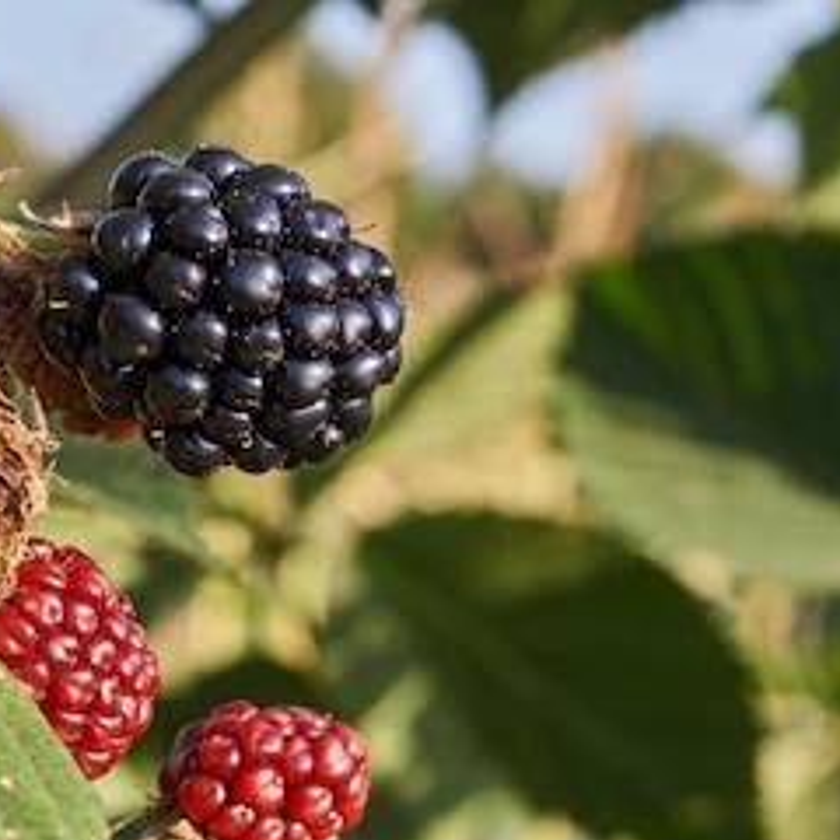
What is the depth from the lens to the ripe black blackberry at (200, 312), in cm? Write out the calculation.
Opposite edges: (39, 312), (405, 312)
Real span across the view ≈ 2.3 cm
Span in pixels = 405 − 39 = 366 px
Focal length ≈ 5070 px
Depth = focal length × real span / span in pixels = 5070 × 2.3 / 366 = 31.9 cm
